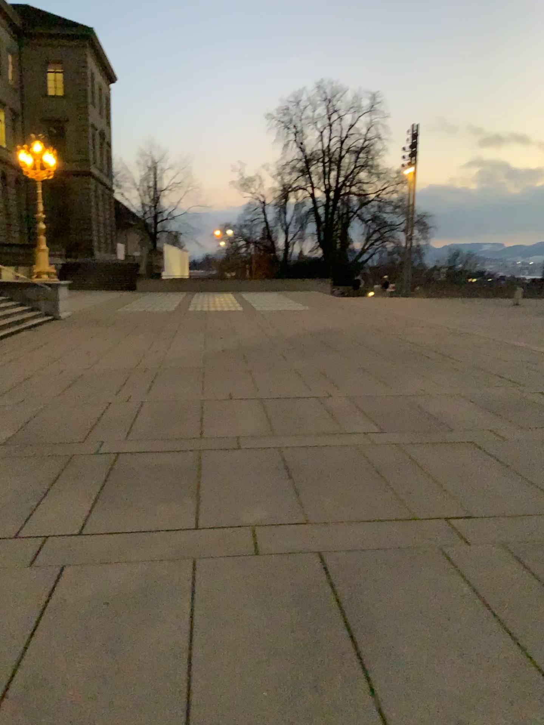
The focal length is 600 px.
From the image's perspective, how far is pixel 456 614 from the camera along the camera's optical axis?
9.68ft

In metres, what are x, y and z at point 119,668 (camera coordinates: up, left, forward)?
(-1.33, 0.64, 2.55)

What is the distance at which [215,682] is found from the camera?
2.44 m

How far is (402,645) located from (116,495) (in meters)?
2.49

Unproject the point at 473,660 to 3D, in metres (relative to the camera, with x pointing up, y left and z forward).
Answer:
(-1.32, -0.88, 2.61)

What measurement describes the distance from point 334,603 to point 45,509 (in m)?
2.23

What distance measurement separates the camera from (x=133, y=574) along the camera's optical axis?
3332mm

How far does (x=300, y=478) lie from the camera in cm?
486

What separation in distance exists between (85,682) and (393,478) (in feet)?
9.72

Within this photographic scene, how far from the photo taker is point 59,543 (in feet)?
12.1

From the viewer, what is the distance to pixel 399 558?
3508 millimetres

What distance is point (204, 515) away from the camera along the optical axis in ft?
13.6

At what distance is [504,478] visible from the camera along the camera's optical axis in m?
4.79

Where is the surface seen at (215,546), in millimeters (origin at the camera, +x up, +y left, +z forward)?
(-1174, 339, 3682)

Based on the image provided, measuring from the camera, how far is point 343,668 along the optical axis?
2.55 m
